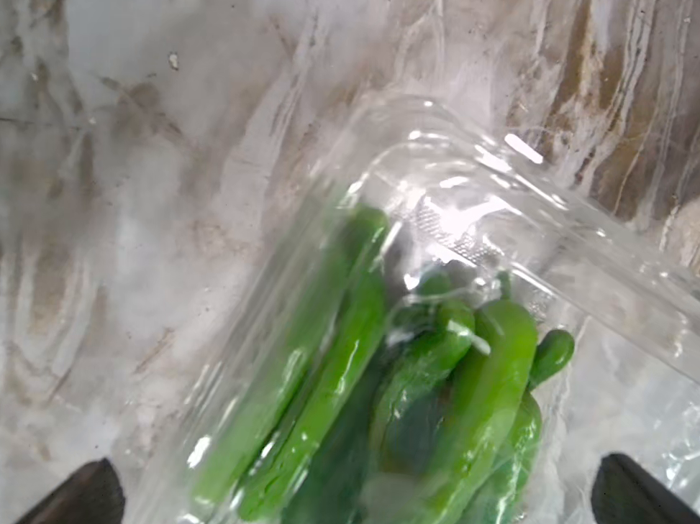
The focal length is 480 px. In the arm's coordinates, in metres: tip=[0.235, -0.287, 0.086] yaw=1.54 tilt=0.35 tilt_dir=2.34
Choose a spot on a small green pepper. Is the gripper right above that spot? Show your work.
Small green pepper: at (355, 246)
Spot straight below the gripper: (309, 324)
Gap right in the picture ≈ 0.016 m
Gap up in the picture ≈ 0.024 m
Picture right, in the arm's axes = (cos(yaw), sin(yaw)) = (cos(1.54), sin(1.54)) = (0.031, 1.000)
Picture up, in the arm's axes = (-sin(yaw), cos(yaw)) = (-1.000, 0.031)
Move = gap right × picture right + gap up × picture up = 0.016 × (0.031, 1.000) + 0.024 × (-1.000, 0.031) = (-0.024, 0.017) m
Goal = tip + move = (0.235, -0.287) + (-0.024, 0.017) = (0.211, -0.270) m
Length of the move = √((-0.024)² + 0.017²) = 0.029 m
Lined up (within 0.02 m)? 0.029 ≥ 0.02, so no
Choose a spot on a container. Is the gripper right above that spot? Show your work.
Container: at (643, 396)
Spot straight below the gripper: (309, 324)
Gap right in the picture ≈ 0.145 m
Gap up in the picture ≈ -0.051 m
Picture right, in the arm's axes = (cos(yaw), sin(yaw)) = (cos(1.54), sin(1.54)) = (0.031, 1.000)
Picture up, in the arm's axes = (-sin(yaw), cos(yaw)) = (-1.000, 0.031)
Move = gap right × picture right + gap up × picture up = 0.145 × (0.031, 1.000) + (-0.051) × (-1.000, 0.031) = (0.055, 0.143) m
Goal = tip + move = (0.235, -0.287) + (0.055, 0.143) = (0.290, -0.144) m
Length of the move = √(0.055² + 0.143²) = 0.153 m
Lined up (within 0.02 m)? 0.153 ≥ 0.02, so no
